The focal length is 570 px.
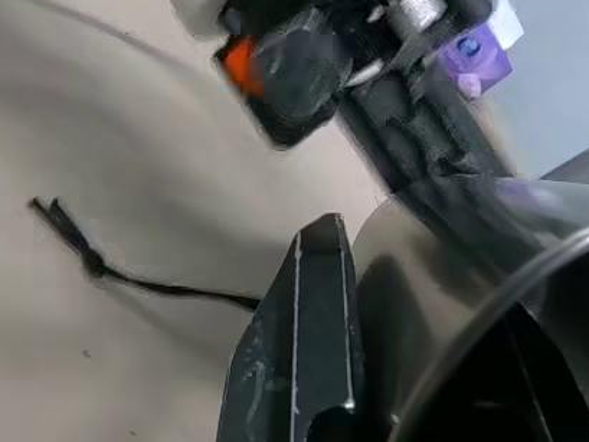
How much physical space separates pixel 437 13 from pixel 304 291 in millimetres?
98

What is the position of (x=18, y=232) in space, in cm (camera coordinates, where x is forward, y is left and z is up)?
(14.8, 7.1, -0.3)

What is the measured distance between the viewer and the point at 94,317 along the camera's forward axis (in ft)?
0.494

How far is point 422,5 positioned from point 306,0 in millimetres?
30

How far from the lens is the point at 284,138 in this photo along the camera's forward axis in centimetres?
15.0

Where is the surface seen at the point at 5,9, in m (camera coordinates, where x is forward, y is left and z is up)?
(0.193, 0.101, 0.074)

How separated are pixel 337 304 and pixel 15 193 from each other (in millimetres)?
117

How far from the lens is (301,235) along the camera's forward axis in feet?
0.273

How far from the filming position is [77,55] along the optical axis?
206 millimetres

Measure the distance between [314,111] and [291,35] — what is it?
2.0cm

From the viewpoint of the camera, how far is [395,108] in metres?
0.161

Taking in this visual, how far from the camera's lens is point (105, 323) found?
152 millimetres

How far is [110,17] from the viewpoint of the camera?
231 millimetres

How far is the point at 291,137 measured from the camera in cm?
14.9

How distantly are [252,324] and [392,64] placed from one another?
10.2cm

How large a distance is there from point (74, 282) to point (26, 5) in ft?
0.375

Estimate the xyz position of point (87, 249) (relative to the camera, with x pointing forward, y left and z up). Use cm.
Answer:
(16.0, 5.8, -0.8)

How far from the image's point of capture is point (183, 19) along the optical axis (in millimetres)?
140
